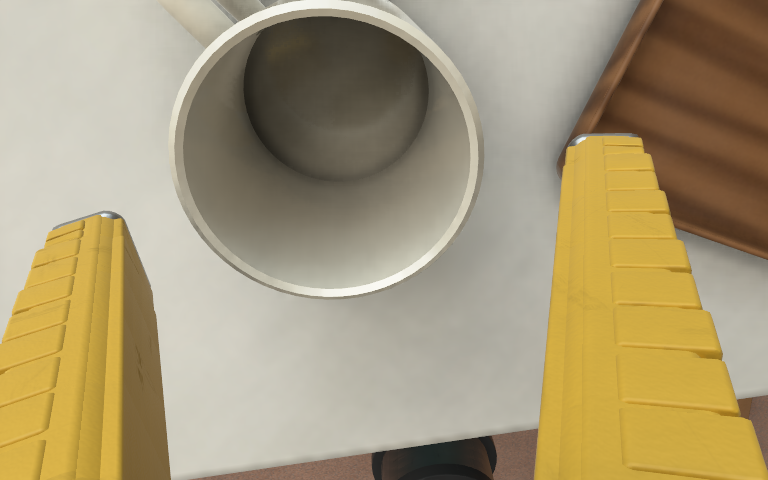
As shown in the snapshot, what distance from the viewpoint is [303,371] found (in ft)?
1.053

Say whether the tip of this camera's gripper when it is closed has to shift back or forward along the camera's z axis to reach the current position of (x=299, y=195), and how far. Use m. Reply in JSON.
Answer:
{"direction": "forward", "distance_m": 0.075}

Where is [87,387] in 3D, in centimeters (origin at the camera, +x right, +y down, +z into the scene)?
(-4.7, 2.3, 9.2)

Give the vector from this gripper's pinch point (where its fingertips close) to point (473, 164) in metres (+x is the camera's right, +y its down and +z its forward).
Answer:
(0.036, -0.015, 0.001)

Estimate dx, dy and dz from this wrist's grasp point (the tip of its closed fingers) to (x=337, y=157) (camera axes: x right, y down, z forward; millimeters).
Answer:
(-11, -30, 92)

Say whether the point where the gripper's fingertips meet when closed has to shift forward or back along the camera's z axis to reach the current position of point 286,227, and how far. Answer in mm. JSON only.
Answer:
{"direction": "forward", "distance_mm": 47}

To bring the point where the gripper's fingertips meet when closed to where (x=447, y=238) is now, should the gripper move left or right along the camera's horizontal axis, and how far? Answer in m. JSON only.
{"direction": "right", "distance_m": 0.029}

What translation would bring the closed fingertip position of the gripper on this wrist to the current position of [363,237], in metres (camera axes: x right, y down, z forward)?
(0.002, 0.006, 0.047)

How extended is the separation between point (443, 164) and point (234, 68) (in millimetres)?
84

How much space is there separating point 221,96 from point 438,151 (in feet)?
0.262

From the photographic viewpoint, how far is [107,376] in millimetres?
96

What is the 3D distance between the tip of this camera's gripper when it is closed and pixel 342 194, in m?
0.086

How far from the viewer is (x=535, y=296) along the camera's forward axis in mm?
306

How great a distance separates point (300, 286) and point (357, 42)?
110mm

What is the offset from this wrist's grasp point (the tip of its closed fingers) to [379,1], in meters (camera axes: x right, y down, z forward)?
(0.008, -0.069, 0.018)

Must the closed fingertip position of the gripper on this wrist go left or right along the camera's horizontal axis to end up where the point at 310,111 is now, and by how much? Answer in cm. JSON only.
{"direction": "left", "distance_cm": 2.2}

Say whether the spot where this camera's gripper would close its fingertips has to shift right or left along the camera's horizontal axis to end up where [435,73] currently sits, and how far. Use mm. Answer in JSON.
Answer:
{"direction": "right", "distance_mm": 28}

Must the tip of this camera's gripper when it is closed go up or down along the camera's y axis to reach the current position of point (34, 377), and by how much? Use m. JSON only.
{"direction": "down", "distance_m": 0.029}

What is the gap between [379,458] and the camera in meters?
0.750

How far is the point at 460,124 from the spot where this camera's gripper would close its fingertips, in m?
0.045
